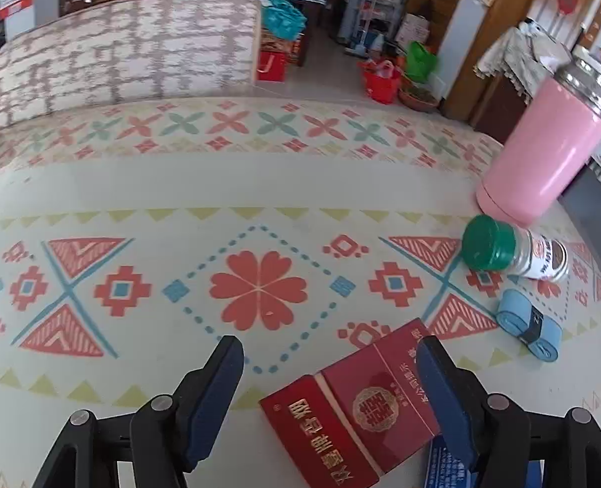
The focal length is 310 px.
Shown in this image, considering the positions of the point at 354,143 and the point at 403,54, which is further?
the point at 403,54

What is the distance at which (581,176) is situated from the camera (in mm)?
1090

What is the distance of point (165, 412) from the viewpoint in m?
0.068

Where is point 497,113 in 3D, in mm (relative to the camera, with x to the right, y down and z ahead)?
(891, -627, 1116)

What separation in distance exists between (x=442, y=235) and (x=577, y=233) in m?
0.249

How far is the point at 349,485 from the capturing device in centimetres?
9.2

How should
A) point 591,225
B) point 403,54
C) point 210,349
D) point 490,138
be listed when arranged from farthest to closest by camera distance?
point 403,54 > point 591,225 > point 490,138 > point 210,349

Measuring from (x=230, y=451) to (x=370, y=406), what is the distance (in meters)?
0.068

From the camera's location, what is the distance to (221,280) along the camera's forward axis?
0.172m

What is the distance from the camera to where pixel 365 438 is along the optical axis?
105mm

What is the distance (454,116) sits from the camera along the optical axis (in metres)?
2.106

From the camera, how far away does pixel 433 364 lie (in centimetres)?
9.0

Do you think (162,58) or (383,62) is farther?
(383,62)

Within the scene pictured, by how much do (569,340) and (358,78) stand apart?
2.740 metres

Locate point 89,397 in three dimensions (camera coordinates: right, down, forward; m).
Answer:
(-0.111, 0.076, 0.116)

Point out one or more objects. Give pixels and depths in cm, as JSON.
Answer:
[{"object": "pink tumbler", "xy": [542, 153], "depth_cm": 17.7}, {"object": "red carton", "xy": [353, 422], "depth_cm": 10.9}, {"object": "green-capped jar", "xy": [517, 253], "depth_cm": 17.6}, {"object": "patterned tablecloth", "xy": [133, 238], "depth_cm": 18.0}, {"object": "light blue roll", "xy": [530, 325], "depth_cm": 15.8}, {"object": "blue carton", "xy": [448, 482], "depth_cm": 9.3}]

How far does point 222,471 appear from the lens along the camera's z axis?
0.354ft

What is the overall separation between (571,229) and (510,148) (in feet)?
0.639
